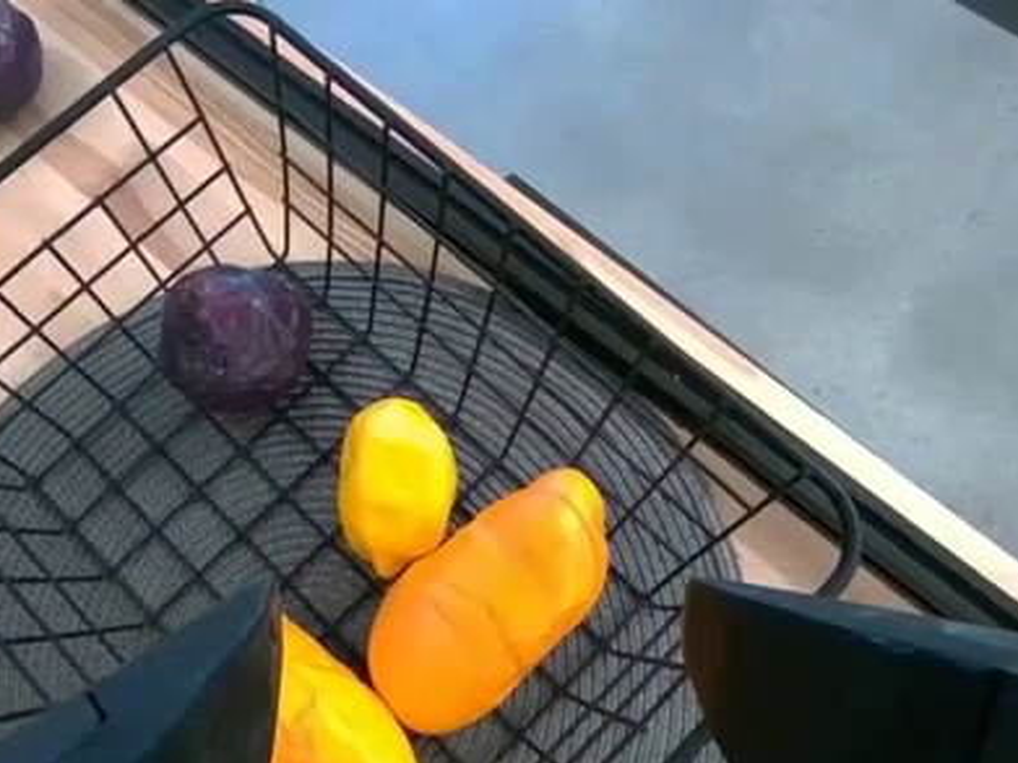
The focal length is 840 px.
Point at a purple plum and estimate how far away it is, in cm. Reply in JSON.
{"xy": [238, 334], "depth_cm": 34.0}
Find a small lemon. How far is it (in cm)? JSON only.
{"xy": [397, 483], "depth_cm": 32.2}
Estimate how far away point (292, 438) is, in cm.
38.3
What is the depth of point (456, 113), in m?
1.47
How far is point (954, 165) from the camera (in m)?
1.38
